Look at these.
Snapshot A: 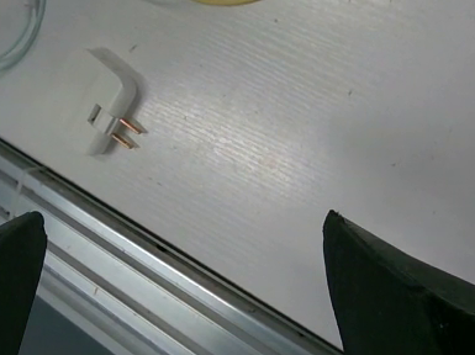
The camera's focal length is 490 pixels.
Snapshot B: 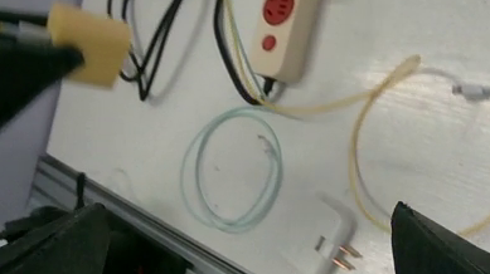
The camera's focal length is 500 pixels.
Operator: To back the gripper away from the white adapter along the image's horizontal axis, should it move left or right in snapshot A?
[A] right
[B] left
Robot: A
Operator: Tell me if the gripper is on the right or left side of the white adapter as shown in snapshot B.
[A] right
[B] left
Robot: B
